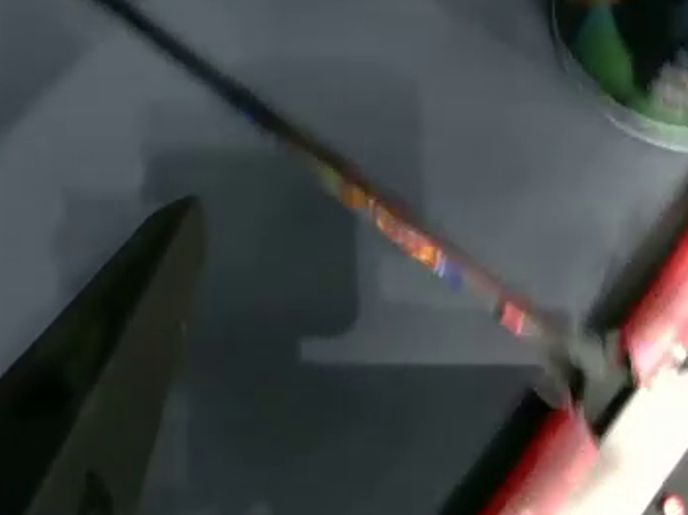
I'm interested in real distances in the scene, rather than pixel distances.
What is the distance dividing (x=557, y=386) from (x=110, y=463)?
9.5 centimetres

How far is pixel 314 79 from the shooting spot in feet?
0.546

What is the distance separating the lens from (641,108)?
0.142 m

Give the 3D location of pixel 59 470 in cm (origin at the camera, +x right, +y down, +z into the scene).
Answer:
(-3.2, 2.4, 7.7)

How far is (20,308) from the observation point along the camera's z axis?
0.532 feet

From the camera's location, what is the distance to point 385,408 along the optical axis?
14.5 cm

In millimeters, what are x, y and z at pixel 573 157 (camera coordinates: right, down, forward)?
(55, -24, 152)

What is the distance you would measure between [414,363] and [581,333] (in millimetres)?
39

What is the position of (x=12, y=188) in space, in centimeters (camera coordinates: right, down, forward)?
(-8.1, -1.7, 16.9)

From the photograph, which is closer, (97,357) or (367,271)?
(97,357)

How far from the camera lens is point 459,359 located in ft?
0.479

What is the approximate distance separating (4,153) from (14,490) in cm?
12.2

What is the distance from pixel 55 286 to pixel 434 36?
0.111m

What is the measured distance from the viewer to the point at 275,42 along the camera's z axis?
0.558 ft

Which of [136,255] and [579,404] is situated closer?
[136,255]

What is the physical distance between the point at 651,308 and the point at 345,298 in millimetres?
71

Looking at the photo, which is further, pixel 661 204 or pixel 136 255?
pixel 661 204

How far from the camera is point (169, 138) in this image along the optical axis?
0.168 meters

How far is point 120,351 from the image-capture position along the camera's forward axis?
0.093 m

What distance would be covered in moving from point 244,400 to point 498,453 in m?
0.058

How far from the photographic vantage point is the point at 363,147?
16.1cm
